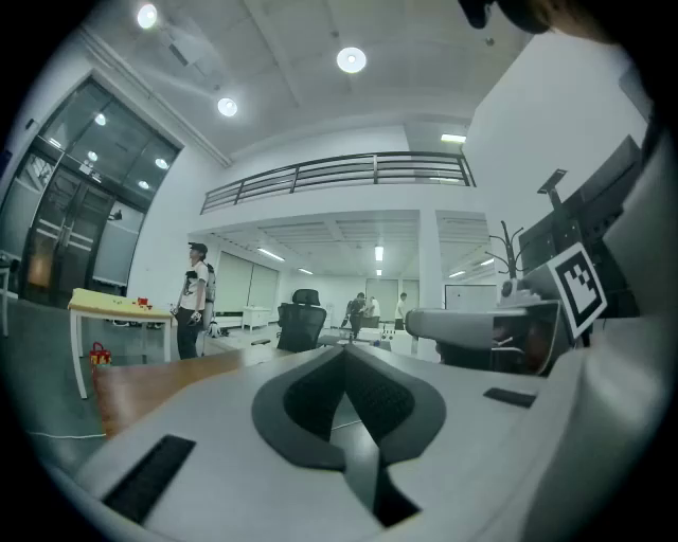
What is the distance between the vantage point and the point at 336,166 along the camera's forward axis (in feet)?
8.202

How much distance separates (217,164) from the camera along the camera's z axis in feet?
11.095

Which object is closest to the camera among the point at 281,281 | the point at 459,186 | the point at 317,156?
the point at 459,186

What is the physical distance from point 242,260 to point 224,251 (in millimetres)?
812

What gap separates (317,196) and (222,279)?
4.095 m

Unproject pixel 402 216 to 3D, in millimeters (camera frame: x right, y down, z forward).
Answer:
(842, -740, 2080)

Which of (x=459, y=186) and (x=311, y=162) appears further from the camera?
(x=311, y=162)

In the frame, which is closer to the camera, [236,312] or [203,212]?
[203,212]

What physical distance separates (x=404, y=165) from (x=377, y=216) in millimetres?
1096

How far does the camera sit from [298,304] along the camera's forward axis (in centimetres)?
173.3

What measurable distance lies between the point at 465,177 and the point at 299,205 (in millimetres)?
2727

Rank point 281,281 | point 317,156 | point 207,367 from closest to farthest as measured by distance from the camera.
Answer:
point 207,367 < point 317,156 < point 281,281

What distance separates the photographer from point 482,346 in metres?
0.097

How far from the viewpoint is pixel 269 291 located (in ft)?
20.358

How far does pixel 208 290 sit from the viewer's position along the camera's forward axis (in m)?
1.726

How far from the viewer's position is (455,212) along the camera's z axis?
1.780m

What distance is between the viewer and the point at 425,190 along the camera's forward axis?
1.891m

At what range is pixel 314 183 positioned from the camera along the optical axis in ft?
8.270

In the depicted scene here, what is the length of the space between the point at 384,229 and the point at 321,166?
65.64 inches

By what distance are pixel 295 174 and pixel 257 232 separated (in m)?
1.623

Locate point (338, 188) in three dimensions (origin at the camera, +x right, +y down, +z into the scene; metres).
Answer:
(-0.043, -1.195, 2.210)

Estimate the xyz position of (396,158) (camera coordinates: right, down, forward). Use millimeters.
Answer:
(938, -1895, 2310)

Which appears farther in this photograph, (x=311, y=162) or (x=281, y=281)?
(x=281, y=281)
